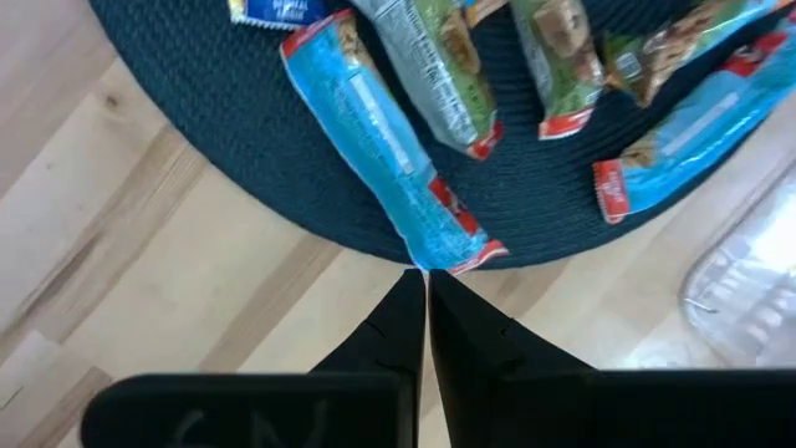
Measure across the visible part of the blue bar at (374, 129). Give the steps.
Actual size ≈ 12.5 cm
Endpoints: (308, 27), (466, 270)
Size in pixels = √((466 - 308)² + (270 - 27)²) = 290 px
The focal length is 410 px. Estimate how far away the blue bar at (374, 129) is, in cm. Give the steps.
Distance = focal length · actual size / size in pixels = 410 · 12.5 / 290 = 17.7 cm
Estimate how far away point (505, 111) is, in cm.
19.9
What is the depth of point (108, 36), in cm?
16.7
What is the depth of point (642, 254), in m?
0.232
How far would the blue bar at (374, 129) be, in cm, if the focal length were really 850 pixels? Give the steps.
Distance = focal length · actual size / size in pixels = 850 · 12.5 / 290 = 36.6 cm
